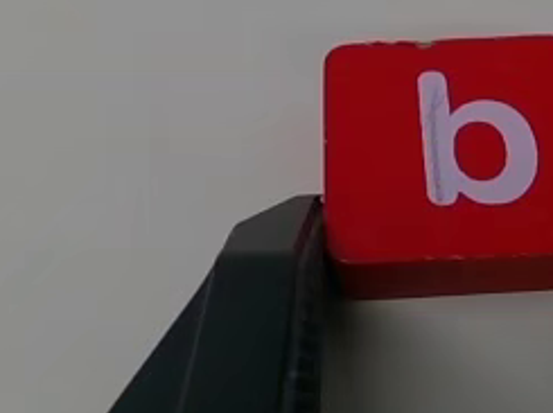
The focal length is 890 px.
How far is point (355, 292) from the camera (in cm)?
10.5
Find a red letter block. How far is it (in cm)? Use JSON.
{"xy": [463, 174], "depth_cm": 9.7}
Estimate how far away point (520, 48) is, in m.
0.106
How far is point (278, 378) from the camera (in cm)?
6.5
